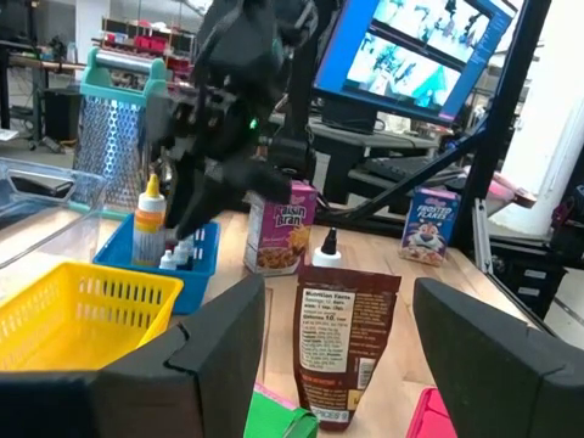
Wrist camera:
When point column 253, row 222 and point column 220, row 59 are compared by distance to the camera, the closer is point column 220, row 59.
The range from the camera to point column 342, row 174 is 117.4 cm.
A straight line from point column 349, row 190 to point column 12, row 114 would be 364.2 cm long.
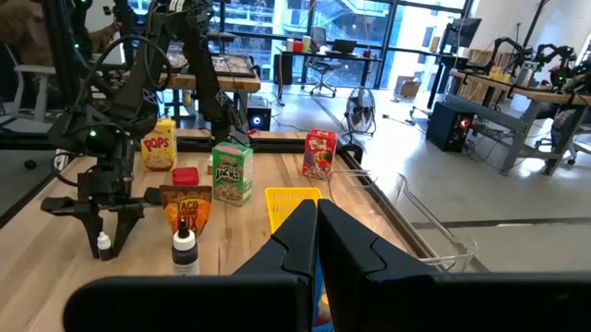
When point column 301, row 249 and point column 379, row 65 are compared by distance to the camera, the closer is point column 301, row 249.
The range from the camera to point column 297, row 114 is 360.7 cm.
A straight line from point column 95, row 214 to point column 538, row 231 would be 264.5 cm long.
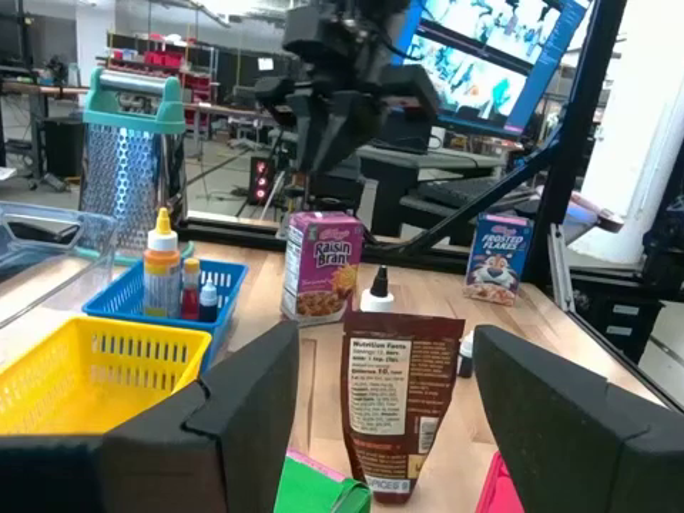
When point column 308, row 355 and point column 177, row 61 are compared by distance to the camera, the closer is point column 308, row 355.
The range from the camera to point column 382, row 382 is 29.5 cm.
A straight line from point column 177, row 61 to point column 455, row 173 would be 300.8 cm long.
